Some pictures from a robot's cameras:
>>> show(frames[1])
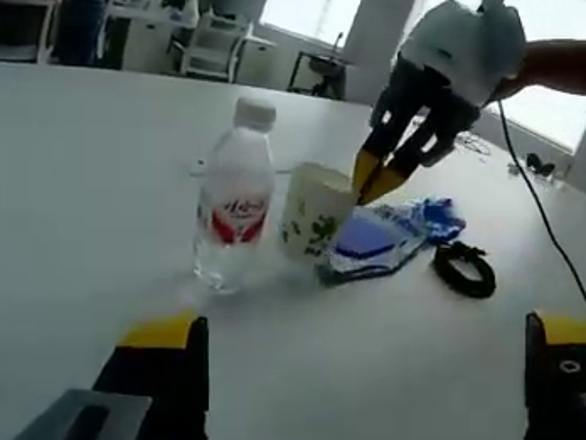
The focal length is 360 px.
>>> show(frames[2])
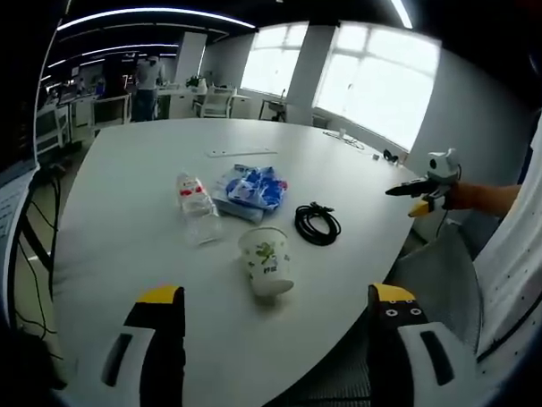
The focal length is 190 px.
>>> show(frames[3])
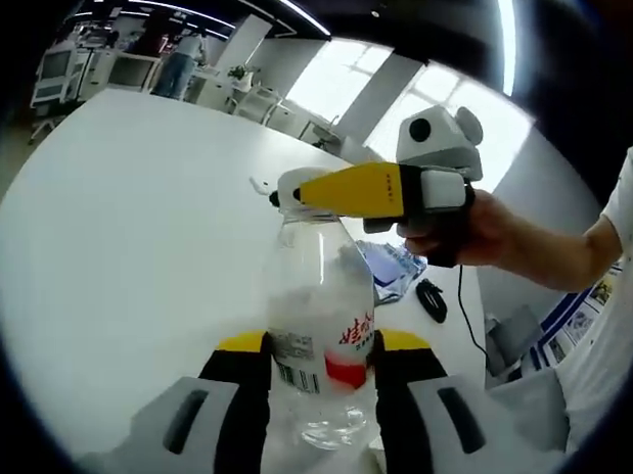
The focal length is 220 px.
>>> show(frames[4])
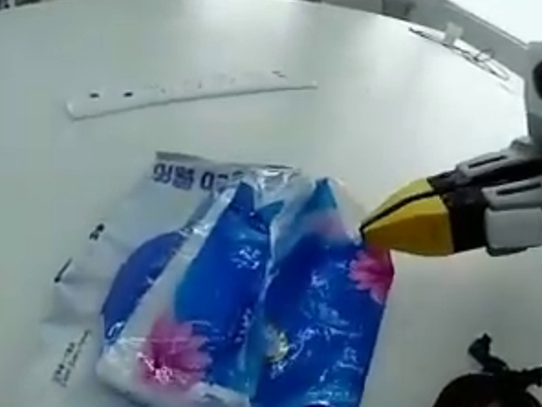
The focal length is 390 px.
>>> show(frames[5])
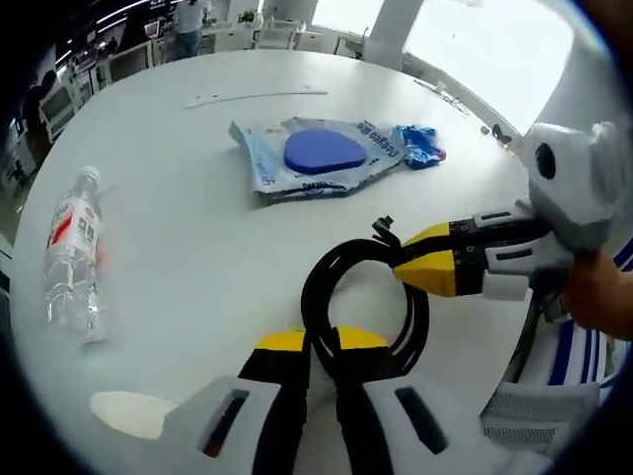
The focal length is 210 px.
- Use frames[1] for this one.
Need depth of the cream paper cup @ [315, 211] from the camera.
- 30.3 cm.
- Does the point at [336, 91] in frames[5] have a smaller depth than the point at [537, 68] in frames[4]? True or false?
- False.
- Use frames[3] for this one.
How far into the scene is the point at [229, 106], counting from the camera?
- 239.7 cm.
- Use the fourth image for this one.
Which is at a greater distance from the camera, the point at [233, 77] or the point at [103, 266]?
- The point at [233, 77].
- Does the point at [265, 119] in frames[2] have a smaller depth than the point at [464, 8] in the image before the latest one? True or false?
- False.
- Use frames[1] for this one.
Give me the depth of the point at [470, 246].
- 54.7 cm.
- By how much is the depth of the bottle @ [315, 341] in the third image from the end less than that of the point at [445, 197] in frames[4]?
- 9.9 cm.
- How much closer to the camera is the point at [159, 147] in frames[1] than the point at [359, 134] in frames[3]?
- 230.1 cm.
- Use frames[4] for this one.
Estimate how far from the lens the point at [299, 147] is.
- 33.6 cm.
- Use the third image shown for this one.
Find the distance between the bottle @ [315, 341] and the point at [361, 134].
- 320.2 cm.
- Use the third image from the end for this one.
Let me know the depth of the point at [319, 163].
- 86.0 cm.
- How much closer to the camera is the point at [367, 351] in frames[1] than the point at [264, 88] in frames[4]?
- 11.4 cm.
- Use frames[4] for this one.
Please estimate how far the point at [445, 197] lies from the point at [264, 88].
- 27.9 cm.
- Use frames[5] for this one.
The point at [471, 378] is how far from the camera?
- 13.4 cm.
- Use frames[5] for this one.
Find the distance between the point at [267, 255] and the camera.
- 16.4 cm.
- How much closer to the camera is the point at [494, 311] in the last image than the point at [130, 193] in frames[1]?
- 23.2 cm.
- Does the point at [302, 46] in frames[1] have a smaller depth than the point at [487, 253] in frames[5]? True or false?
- False.
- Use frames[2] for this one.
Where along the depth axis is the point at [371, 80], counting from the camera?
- 197.9 cm.
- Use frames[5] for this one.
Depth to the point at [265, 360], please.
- 7.1 cm.
